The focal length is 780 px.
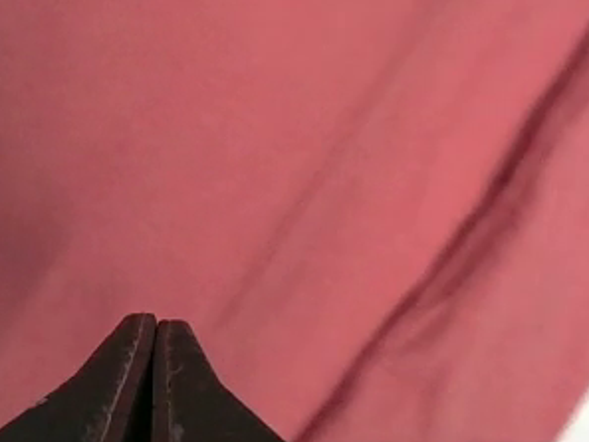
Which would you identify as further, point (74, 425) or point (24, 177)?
point (24, 177)

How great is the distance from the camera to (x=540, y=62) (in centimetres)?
24.4

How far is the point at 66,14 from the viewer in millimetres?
169

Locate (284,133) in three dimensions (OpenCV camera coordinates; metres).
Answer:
(-0.003, -0.023, 0.205)

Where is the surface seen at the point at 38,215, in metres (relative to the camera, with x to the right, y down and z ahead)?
(-0.060, -0.001, 0.176)

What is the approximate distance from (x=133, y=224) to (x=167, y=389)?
3.69 inches

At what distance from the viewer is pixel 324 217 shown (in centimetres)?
21.9

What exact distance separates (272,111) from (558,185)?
0.11 meters

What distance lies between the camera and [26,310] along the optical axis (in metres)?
0.18

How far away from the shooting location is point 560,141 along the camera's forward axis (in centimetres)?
25.4

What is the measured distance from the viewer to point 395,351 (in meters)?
0.24

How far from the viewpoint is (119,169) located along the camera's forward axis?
18.4 centimetres

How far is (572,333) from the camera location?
28.0 centimetres

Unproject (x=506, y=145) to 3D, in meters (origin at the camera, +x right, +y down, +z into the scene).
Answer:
(0.063, -0.023, 0.246)

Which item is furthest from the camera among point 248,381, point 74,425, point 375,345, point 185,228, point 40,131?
point 375,345

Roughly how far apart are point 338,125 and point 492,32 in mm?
56

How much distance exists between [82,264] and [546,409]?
0.18 metres

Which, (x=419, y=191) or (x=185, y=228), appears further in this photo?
(x=419, y=191)

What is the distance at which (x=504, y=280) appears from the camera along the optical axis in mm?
259

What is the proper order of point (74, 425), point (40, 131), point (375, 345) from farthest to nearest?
point (375, 345)
point (40, 131)
point (74, 425)

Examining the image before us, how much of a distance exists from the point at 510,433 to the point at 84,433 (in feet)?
0.73
